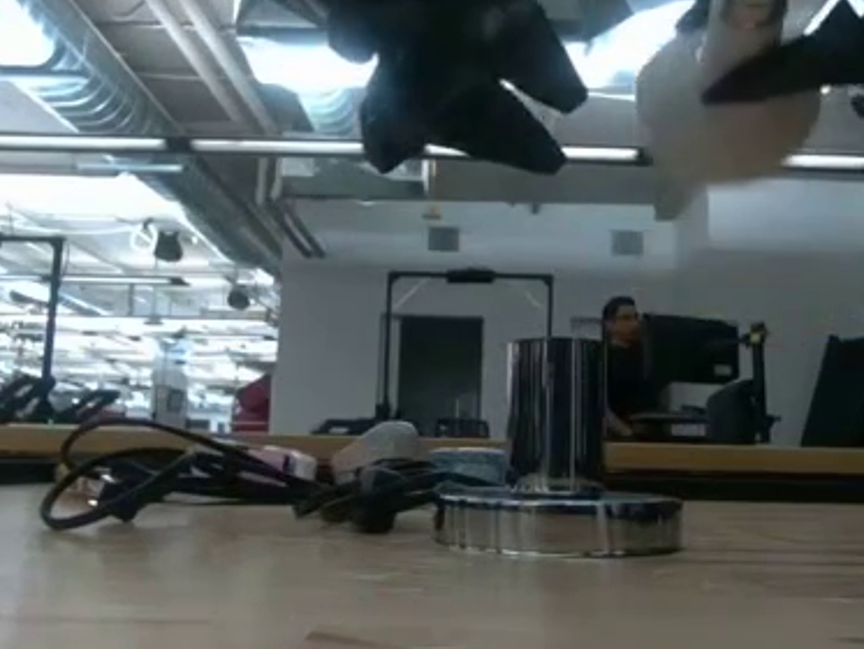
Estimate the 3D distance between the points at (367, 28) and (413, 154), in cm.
7.7
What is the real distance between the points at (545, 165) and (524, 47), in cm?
5.2
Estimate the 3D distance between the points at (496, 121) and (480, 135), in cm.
1.0
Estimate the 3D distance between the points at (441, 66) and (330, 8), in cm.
5.2
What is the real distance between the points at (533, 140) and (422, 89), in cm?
5.3
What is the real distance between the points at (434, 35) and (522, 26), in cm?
3.1
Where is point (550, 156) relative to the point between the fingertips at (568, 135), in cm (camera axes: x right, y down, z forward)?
-0.5, 0.3, 1.7
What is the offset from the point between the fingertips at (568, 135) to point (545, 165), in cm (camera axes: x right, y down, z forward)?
-0.7, 0.7, 1.6
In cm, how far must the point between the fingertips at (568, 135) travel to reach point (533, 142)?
2.2
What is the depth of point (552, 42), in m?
0.27
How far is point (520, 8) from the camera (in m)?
0.27
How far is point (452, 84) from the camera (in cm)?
31.9
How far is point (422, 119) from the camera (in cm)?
31.2
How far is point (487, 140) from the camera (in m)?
0.31
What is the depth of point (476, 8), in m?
0.26
